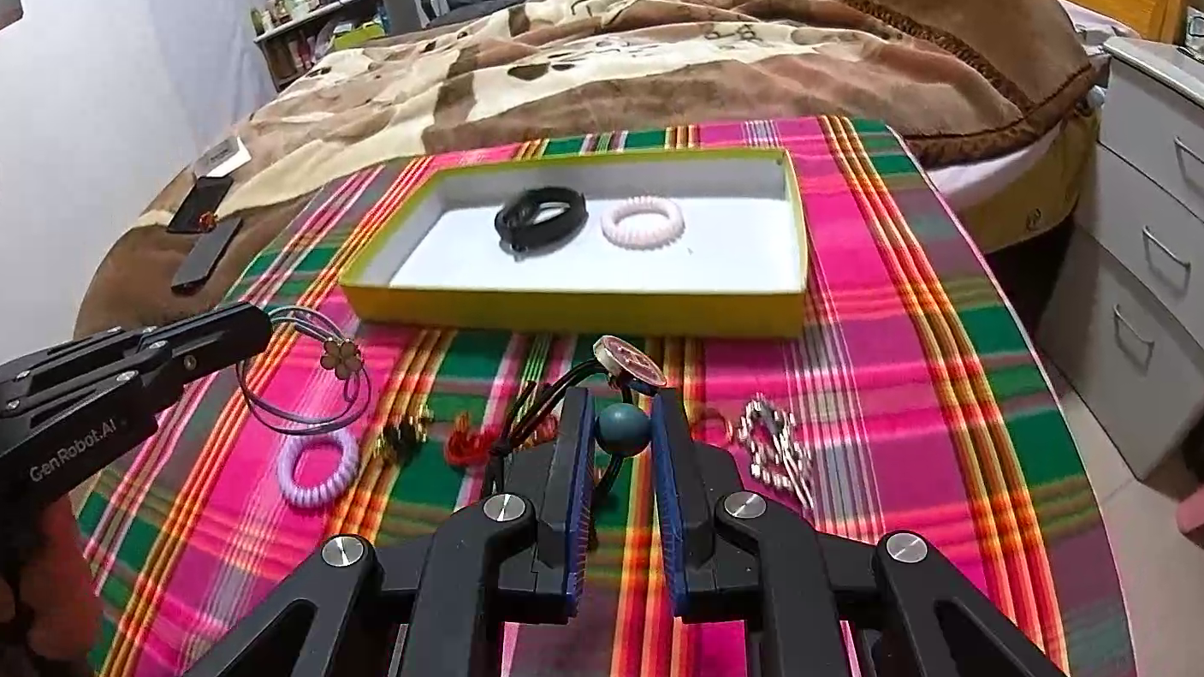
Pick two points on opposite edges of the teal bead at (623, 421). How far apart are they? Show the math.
Physical size ≈ 1.3 cm
Edges: (623, 402), (623, 456)
Size in the image = 456 - 402 = 54 px
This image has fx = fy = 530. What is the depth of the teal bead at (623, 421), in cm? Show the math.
Distance from the camera = focal length × physical size / size in the image = 530 × 1.3 / 54 = 12.8 cm
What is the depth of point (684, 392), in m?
0.243
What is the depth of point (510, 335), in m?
0.294
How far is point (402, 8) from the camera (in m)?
2.157
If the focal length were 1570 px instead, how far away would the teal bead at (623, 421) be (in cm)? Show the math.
Distance from the camera = focal length × physical size / size in the image = 1570 × 1.3 / 54 = 37.8 cm
